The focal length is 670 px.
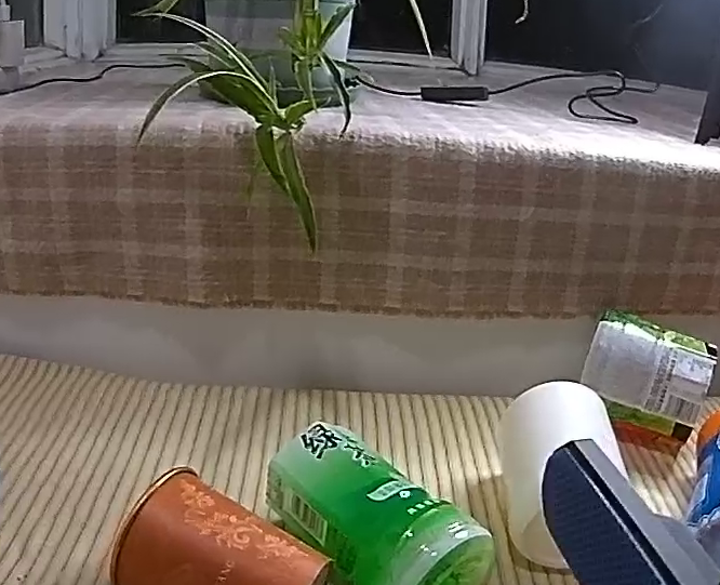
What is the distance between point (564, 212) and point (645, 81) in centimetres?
98.2

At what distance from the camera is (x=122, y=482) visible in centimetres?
38.6

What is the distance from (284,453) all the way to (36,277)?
0.263m

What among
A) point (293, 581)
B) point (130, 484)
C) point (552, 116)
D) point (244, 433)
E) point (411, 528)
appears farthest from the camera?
point (552, 116)

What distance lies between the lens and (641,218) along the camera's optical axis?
0.497m

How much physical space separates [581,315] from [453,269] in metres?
0.121

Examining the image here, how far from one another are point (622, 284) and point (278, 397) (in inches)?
11.47

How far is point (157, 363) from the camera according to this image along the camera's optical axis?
1.695 feet

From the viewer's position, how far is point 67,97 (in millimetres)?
561

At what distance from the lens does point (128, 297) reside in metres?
0.491

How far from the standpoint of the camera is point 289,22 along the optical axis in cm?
53.4

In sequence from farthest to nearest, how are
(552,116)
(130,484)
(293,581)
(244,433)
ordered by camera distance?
(552,116) > (244,433) > (130,484) > (293,581)

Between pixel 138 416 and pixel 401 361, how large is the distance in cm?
21.0

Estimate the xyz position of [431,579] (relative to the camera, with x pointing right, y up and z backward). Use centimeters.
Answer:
(3.6, -12.9, -28.1)

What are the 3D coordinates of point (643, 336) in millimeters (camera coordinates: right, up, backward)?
(209, -34, -457)

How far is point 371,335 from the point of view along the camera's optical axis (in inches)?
20.62

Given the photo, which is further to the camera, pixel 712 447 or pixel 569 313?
pixel 569 313

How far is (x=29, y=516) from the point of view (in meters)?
0.342

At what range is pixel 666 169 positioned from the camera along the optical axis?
485 millimetres

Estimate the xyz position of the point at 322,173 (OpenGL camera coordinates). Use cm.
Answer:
(-2.6, 8.4, -46.4)

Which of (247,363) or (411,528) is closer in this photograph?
(411,528)

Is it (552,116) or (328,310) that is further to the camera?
(552,116)

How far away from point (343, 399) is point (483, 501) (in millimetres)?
146
